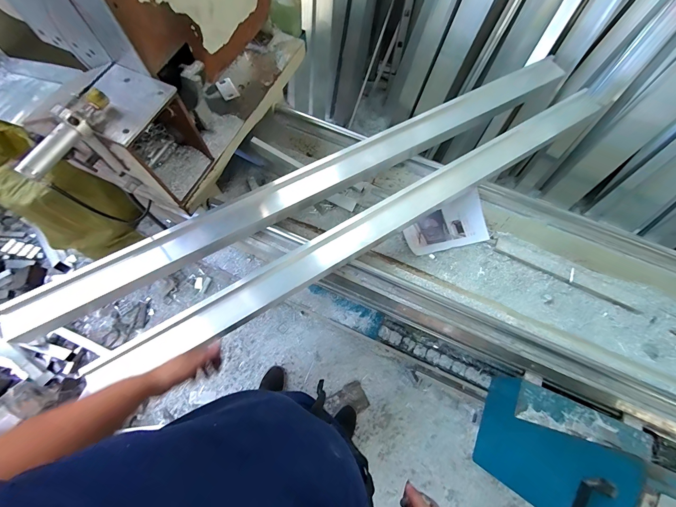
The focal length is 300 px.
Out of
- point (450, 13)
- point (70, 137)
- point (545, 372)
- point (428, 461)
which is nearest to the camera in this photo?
point (70, 137)

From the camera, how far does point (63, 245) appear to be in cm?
125.2

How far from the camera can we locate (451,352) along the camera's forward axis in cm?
110.7

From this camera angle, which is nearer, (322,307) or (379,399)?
(322,307)

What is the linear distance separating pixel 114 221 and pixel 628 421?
6.370 ft

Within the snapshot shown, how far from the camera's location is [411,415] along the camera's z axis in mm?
1321

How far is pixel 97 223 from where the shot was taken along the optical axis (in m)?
1.22

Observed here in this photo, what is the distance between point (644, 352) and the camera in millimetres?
932

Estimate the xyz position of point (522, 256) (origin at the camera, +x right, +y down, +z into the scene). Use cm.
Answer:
(64.2, 1.1, 103.4)

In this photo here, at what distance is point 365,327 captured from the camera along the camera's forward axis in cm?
113.1

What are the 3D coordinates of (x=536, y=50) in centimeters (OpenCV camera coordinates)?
(79.3, -80.9, 118.6)

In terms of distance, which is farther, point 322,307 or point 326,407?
point 326,407

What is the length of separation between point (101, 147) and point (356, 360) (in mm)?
1203

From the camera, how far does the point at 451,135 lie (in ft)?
3.43

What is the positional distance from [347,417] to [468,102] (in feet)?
4.34

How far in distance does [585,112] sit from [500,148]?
0.38 metres

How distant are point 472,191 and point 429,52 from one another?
0.69 metres

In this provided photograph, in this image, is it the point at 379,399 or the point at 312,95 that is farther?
the point at 312,95

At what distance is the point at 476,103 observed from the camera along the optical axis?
104.2 cm

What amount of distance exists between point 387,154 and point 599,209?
137.1cm

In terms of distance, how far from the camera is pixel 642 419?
84.4 centimetres

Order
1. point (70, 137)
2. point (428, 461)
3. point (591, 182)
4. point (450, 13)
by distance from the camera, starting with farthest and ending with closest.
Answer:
point (591, 182) > point (428, 461) > point (450, 13) > point (70, 137)

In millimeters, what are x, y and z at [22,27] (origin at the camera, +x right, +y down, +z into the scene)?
(-870, -622, 819)
